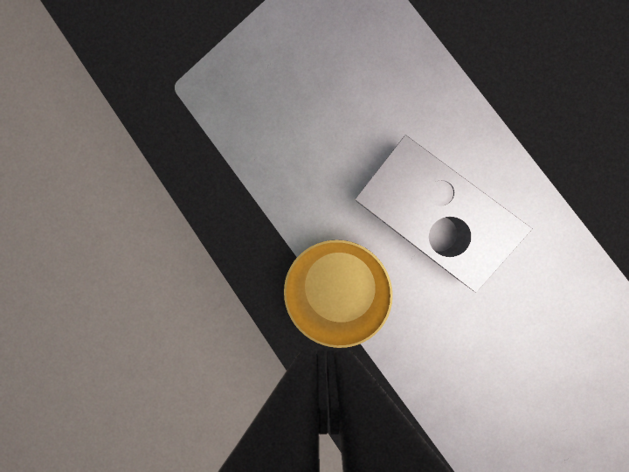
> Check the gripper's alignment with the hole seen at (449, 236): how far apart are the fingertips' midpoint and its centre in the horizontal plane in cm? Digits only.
9
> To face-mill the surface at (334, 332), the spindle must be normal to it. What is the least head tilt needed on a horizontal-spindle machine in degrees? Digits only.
30
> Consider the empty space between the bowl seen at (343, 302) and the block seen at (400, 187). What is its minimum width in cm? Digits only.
3
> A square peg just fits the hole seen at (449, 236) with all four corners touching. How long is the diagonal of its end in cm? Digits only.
4
